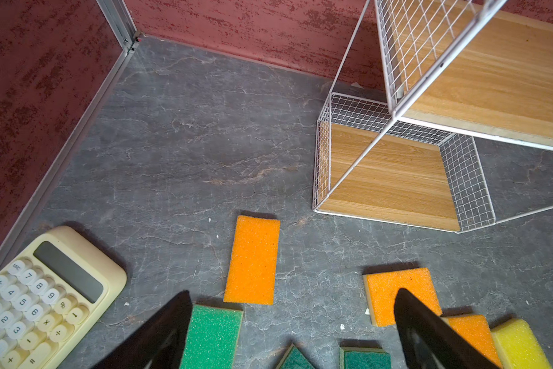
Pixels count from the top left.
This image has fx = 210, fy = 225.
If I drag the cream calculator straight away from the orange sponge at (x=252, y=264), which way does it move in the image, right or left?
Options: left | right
left
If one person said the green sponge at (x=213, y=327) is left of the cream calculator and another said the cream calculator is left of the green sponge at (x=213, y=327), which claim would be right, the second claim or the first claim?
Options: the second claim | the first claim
the second claim
